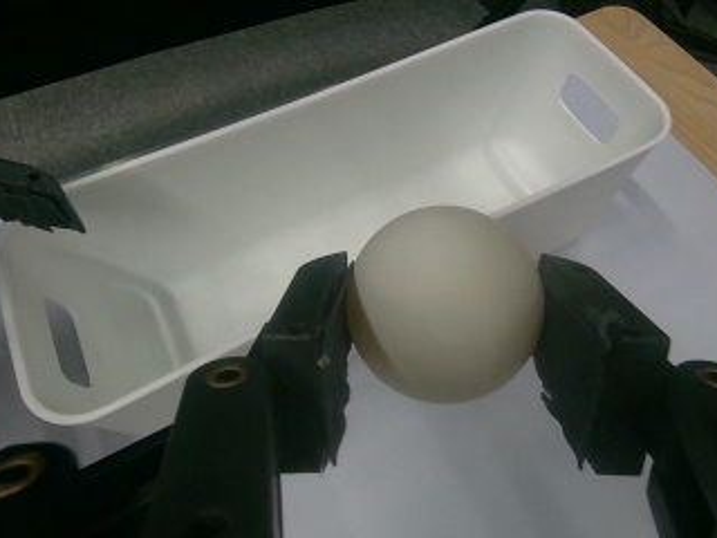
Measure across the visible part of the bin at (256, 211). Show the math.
Real span ≈ 27.5 cm
Edges: (11, 351), (632, 76)
Span in pixels = sqrt((632 - 11)^2 + (351 - 76)^2) = 679 px
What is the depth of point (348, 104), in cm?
23.1
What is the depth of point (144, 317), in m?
0.26
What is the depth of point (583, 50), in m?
0.24
